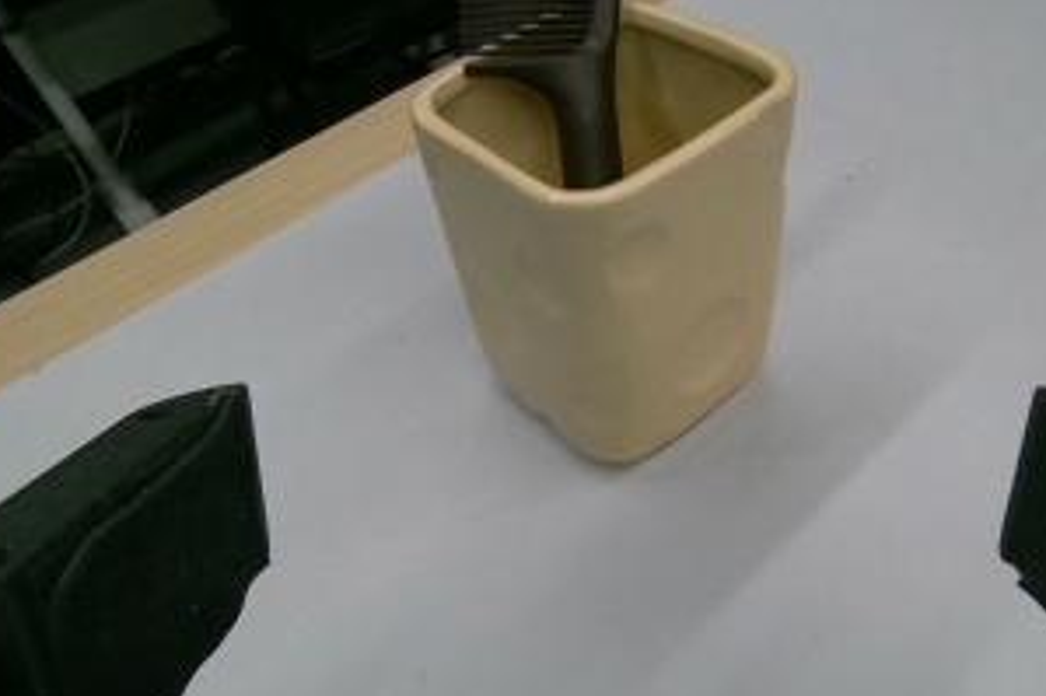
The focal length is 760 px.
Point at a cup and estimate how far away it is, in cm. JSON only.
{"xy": [620, 253], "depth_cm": 17.9}
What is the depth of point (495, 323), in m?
0.239
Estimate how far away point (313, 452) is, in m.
0.272
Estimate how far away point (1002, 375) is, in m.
0.259
